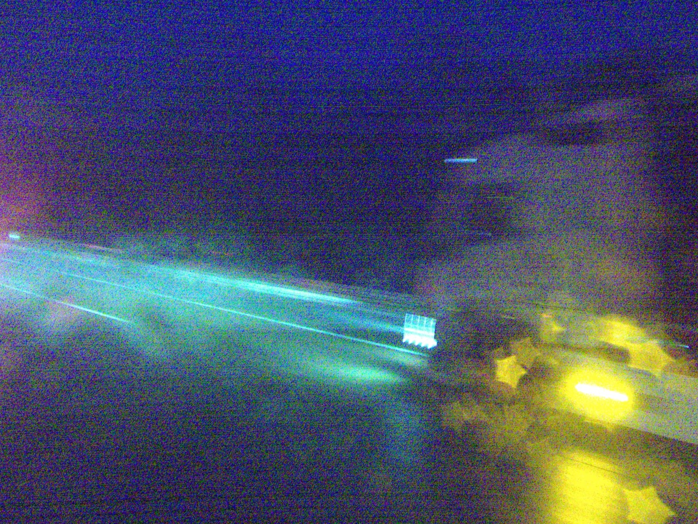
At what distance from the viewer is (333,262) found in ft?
148

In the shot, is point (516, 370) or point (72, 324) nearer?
point (516, 370)

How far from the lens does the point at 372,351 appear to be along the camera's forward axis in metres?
9.24

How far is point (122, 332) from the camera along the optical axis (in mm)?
7490

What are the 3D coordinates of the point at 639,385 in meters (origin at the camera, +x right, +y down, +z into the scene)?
(3.16, 1.29, 4.61)

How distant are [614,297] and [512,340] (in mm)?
1236

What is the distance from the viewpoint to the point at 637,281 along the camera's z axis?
478 centimetres

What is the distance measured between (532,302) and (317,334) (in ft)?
19.8

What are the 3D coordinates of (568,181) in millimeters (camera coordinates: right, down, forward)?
(2699, -949, 5273)

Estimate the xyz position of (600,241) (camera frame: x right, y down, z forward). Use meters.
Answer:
(2.94, -0.23, 5.00)

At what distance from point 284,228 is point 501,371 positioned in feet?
121

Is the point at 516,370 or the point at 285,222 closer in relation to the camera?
the point at 516,370

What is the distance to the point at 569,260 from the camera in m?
5.16

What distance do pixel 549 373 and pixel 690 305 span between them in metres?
1.60

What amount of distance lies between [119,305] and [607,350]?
412 inches

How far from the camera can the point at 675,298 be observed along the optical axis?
4591mm

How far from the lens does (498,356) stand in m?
5.47

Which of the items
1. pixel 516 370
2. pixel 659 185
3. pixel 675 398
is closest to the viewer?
pixel 675 398

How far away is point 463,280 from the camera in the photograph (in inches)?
228

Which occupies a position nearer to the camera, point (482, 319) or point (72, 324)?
point (482, 319)

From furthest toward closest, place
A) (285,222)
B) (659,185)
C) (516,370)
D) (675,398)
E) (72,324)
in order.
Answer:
(285,222) > (72,324) > (516,370) > (659,185) > (675,398)

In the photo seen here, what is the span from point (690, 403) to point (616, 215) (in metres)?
2.08

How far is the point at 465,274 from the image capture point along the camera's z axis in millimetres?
5744
